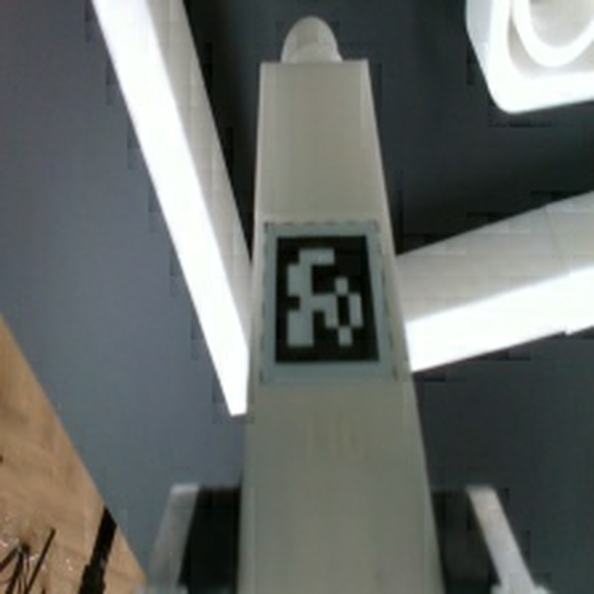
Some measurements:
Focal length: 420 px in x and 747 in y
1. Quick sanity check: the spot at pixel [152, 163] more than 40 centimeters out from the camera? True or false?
False
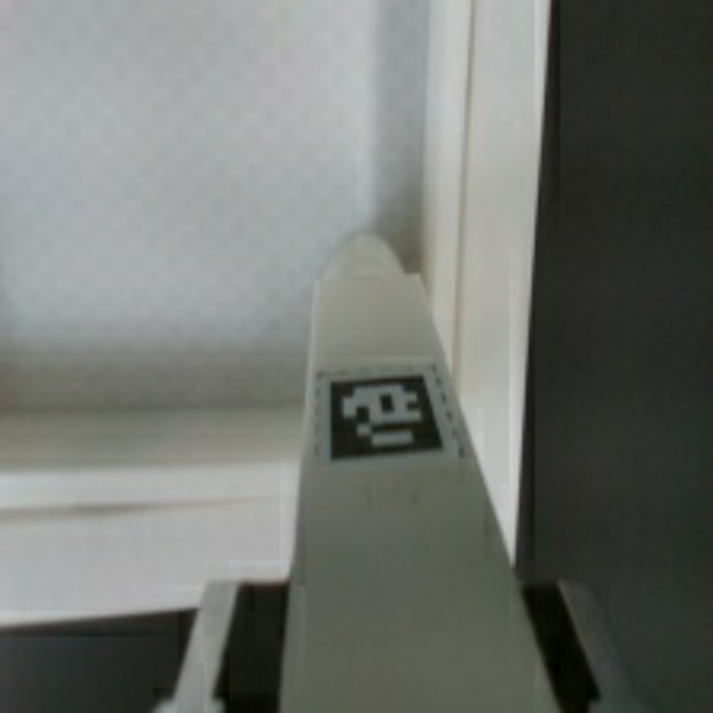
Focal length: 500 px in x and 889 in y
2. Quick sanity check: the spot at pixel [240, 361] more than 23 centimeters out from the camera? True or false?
False
